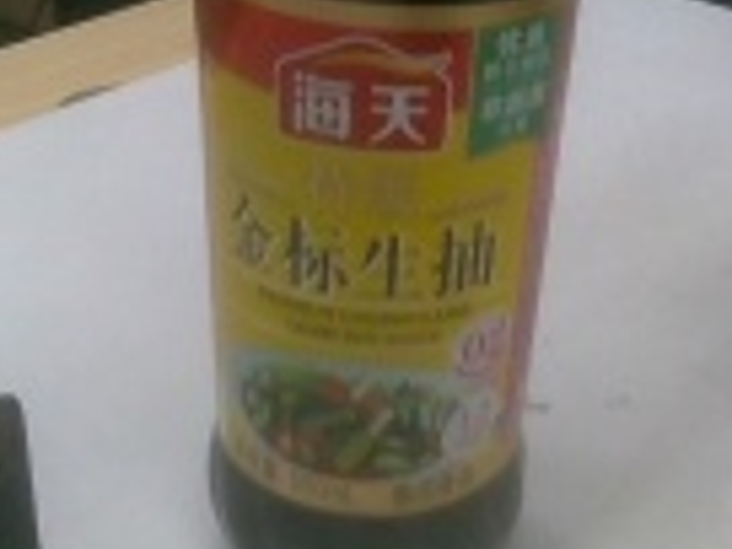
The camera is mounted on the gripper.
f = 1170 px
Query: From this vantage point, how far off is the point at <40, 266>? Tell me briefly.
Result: The point at <40, 266> is at a depth of 34.6 cm.
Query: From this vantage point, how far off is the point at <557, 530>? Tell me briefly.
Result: The point at <557, 530> is at a depth of 25.9 cm.
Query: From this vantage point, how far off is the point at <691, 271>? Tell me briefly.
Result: The point at <691, 271> is at a depth of 35.8 cm.
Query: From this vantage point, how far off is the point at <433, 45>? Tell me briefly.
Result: The point at <433, 45> is at a depth of 16.6 cm.
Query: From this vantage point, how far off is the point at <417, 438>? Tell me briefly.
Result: The point at <417, 438> is at a depth of 20.5 cm.
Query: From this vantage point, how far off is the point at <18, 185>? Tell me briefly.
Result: The point at <18, 185> is at a depth of 38.5 cm.
